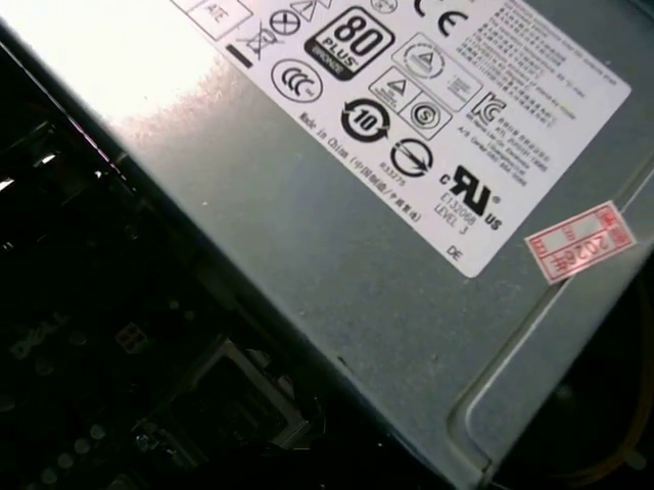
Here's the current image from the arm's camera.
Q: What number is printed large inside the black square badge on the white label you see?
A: 80
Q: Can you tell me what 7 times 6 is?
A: 42
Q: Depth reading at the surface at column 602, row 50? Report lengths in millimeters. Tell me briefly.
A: Estimated at 64mm.
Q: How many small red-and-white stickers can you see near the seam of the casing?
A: One
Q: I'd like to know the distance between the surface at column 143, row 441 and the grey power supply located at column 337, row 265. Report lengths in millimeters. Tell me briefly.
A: Somewhere around 158mm.
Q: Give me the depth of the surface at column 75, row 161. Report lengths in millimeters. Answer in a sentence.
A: It's 169mm away.
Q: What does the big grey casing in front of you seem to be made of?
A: Metal
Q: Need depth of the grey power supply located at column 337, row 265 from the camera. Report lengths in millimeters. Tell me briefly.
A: Approximately 51mm.
